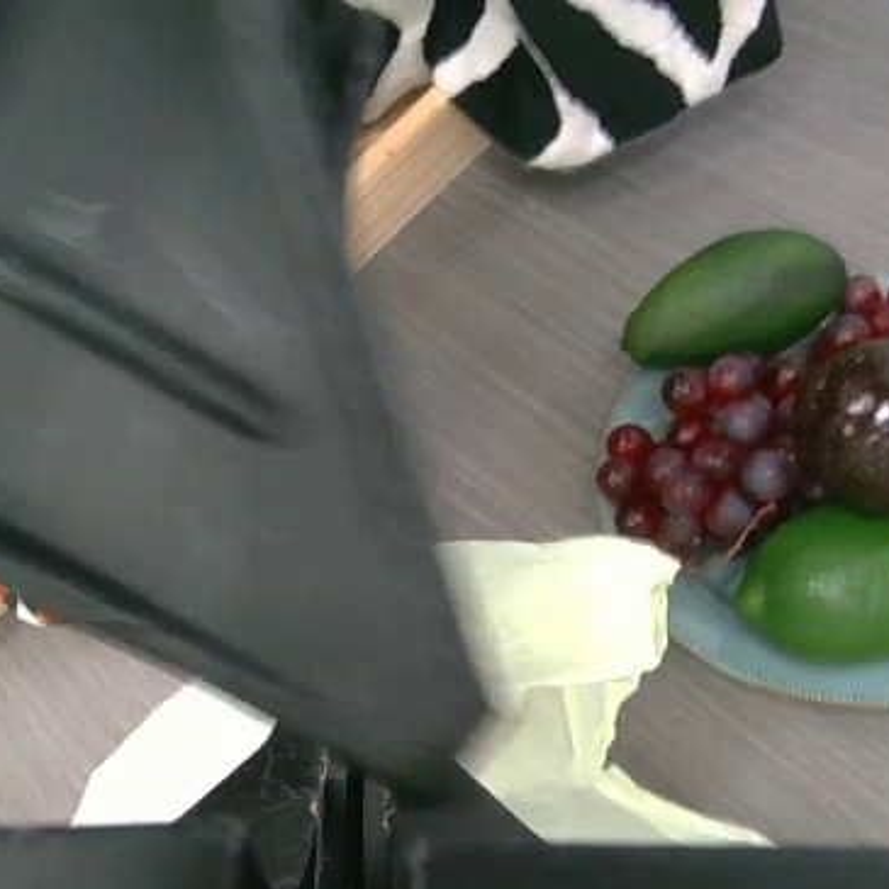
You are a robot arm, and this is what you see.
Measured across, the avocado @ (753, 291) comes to 1.9 inches.
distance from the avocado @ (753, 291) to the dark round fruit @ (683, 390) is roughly 2.2 inches
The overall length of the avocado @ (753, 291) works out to 3.6 inches.
